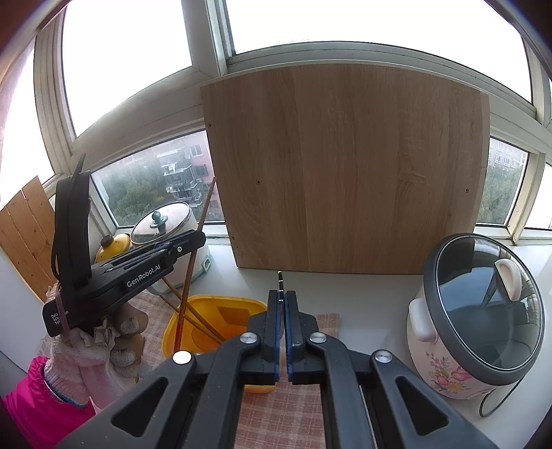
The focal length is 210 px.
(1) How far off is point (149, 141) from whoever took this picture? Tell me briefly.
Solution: 0.432 meters.
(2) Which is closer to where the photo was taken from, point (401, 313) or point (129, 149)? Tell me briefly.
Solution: Point (401, 313), I think.
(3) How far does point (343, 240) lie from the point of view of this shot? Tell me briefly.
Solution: 0.408 meters or so.
